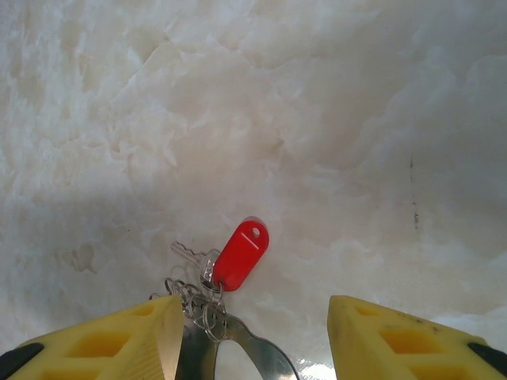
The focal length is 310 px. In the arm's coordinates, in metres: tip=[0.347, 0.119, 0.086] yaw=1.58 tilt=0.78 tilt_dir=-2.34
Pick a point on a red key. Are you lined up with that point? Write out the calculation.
Red key: pixel (247, 245)
Spot straight below the gripper: (341, 271)
Gap right in the image ≈ -0.054 m
Gap up in the image ≈ 0.010 m
Image right, in the arm's axes = (cos(yaw), sin(yaw)) = (cos(1.58), sin(1.58)) = (-0.009, 1.000)
Image up, in the arm's axes = (-sin(yaw), cos(yaw)) = (-1.000, -0.009)
Move = gap right × image right + gap up × image up = -0.054 × (-0.009, 1.000) + 0.010 × (-1.000, -0.009) = (-0.010, -0.054) m
Goal = tip + move = (0.347, 0.119) + (-0.010, -0.054) = (0.337, 0.065) m
Distance to move = √((-0.010)² + (-0.054)²) = 0.055 m
Lined up (within 0.02 m)? 0.055 ≥ 0.02, so no
